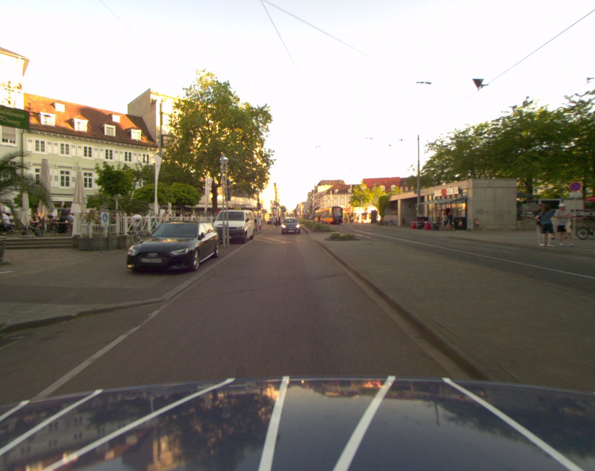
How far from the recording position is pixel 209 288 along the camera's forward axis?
24.5 ft

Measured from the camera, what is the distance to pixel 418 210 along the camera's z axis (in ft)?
124

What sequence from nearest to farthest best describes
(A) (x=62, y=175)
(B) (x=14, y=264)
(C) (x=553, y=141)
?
(B) (x=14, y=264), (C) (x=553, y=141), (A) (x=62, y=175)

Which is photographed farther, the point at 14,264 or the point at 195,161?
the point at 195,161

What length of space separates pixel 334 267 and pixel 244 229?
28.2ft

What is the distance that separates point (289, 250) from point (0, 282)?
1034 centimetres

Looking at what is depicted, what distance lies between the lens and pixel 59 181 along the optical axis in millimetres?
35847

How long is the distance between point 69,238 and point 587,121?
45.9 meters

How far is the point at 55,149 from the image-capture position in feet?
116

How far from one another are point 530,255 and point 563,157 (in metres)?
30.4

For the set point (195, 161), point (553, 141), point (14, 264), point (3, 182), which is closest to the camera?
point (3, 182)

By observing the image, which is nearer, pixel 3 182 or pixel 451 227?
pixel 3 182

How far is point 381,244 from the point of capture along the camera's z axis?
1539 cm

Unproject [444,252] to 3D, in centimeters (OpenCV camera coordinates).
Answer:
(603, 67, 1317)

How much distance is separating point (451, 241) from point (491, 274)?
1056cm

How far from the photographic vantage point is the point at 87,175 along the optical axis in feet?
124

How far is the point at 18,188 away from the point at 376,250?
13579 millimetres

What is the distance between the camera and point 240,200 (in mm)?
54327

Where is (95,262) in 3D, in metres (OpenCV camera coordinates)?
(-7.09, 0.93, 10.71)

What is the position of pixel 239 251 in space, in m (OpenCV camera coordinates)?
(-2.83, 0.72, 14.87)

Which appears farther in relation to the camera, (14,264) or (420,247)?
(420,247)

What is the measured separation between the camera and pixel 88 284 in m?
7.60

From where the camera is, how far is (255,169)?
35.6m
